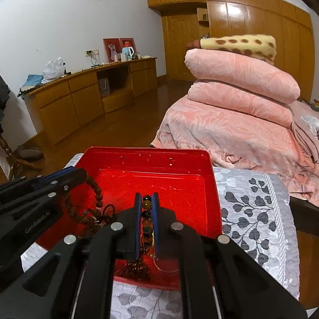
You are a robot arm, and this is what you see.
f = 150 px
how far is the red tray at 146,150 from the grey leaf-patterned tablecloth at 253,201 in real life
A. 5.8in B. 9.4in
B. 9.4in
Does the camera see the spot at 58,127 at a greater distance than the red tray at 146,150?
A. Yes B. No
A. Yes
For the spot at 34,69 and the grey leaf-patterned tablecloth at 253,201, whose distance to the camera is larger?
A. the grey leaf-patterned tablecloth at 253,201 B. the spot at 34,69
B. the spot at 34,69
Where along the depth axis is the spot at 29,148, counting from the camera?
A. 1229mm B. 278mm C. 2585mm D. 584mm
A. 1229mm
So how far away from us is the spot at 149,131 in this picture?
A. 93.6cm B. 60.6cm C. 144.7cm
C. 144.7cm
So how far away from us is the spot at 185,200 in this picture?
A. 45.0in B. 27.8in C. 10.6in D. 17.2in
C. 10.6in
